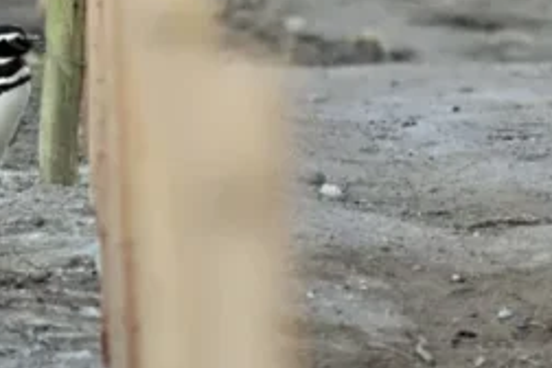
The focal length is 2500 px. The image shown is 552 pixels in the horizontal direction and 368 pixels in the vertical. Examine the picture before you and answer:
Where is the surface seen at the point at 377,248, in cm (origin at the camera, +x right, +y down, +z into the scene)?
(40, 25, 985)

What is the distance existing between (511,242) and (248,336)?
7.06m

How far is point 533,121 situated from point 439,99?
2.37 metres

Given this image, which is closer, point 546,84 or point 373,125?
point 373,125

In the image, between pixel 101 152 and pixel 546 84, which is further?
pixel 546 84

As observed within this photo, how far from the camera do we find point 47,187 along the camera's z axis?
33.5ft

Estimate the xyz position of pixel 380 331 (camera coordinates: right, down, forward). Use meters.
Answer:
(0.35, 0.49, 8.36)

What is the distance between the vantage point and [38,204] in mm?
9628

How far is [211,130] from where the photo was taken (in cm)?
313

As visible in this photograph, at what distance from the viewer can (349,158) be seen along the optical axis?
530 inches

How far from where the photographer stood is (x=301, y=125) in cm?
1478

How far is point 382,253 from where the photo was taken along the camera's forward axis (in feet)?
32.1

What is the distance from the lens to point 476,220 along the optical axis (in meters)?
11.1

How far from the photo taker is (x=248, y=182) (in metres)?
3.11

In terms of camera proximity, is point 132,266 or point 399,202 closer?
point 132,266

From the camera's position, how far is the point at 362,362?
312 inches

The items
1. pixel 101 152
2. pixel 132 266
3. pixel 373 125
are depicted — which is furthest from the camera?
pixel 373 125

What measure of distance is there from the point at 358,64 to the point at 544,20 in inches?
233

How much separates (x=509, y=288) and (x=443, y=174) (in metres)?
3.58

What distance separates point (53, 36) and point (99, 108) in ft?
11.3

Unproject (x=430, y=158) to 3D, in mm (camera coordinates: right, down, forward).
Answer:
(831, -136, 13513)

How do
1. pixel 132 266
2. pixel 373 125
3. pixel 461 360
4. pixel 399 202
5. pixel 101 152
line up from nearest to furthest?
pixel 132 266, pixel 101 152, pixel 461 360, pixel 399 202, pixel 373 125

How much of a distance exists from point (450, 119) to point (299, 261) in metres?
6.41
